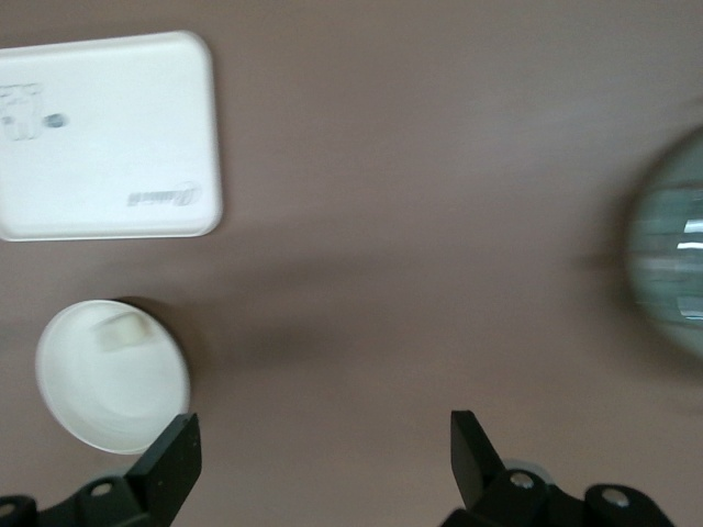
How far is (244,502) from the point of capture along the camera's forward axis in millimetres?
541

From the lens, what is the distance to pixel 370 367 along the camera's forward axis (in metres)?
0.489

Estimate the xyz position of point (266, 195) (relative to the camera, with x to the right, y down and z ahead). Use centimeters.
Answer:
(-9.8, -7.8, 47.6)

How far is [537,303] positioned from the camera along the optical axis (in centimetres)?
45.0

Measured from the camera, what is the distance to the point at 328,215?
1.540ft

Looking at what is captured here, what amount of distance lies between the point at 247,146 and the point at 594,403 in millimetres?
472

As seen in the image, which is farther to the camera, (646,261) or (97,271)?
(97,271)

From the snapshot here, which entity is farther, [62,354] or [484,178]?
[62,354]

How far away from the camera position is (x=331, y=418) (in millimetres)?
506

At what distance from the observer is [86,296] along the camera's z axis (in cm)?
53.2

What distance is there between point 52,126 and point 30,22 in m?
0.118

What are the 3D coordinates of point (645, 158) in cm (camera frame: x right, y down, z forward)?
(28.5, -10.5, 41.2)

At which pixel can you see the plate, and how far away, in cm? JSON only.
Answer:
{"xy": [105, 395], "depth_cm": 54.4}

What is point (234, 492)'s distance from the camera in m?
0.541

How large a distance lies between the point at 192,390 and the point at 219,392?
35mm

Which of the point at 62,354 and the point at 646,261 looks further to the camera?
the point at 62,354

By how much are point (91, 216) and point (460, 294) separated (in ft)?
1.450

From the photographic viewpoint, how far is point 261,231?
48.4 centimetres
